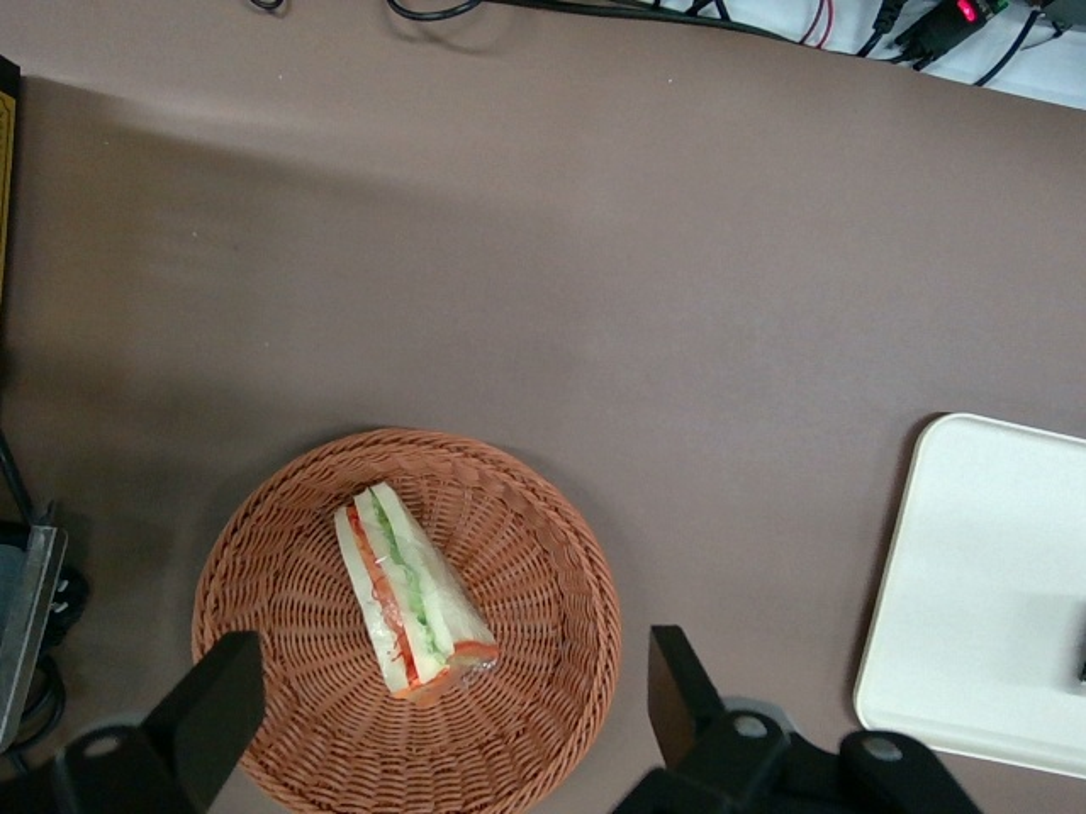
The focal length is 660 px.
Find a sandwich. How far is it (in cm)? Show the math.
Position in the image: (408, 590)
Edge pixels: (362, 611), (451, 564)
Apparent size = sqrt((451 - 362)^2 + (611 - 564)^2) = 101 px
True size: about 6.2 cm
Distance = focal length * true size / apparent size = 660 * 6.2 / 101 = 40.5 cm
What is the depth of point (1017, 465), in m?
0.512
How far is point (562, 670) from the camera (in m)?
0.489
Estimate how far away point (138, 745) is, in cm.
10.0
